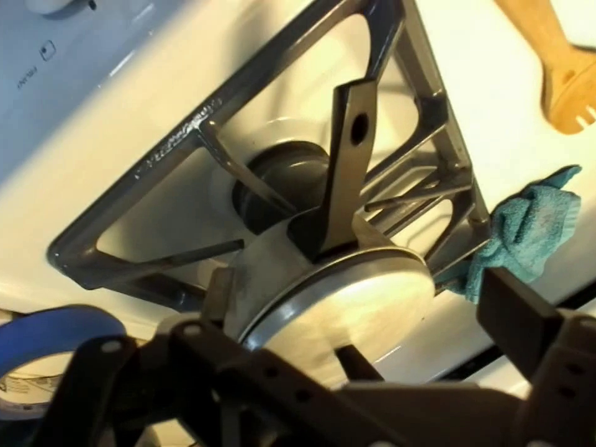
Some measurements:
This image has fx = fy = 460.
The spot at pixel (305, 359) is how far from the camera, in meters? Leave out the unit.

0.275

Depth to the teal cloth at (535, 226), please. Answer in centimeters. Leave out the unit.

48.9

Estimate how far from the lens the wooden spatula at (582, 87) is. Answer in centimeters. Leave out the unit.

39.1

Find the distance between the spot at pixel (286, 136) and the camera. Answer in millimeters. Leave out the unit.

310

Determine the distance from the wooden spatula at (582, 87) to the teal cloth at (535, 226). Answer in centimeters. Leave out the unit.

15.2

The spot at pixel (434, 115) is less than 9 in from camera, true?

no

